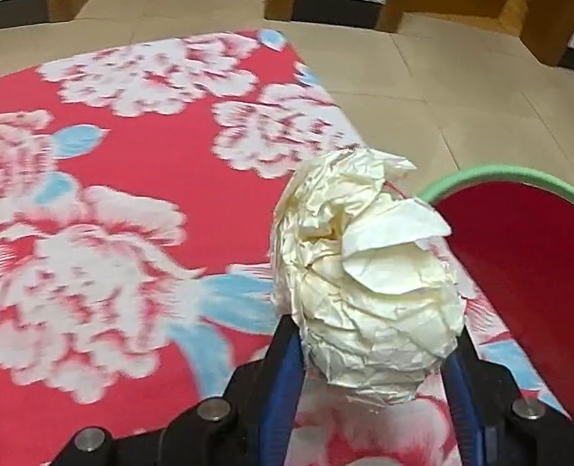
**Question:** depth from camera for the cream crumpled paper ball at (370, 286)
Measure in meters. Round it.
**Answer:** 0.10m.

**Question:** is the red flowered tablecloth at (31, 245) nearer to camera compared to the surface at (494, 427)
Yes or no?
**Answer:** No.

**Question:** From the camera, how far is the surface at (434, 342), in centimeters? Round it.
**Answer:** 10cm.

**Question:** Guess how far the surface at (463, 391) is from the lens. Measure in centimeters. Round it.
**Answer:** 9cm.

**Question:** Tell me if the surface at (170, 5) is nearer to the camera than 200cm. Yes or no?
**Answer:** Yes.

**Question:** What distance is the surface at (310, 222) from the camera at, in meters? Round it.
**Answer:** 0.12m.

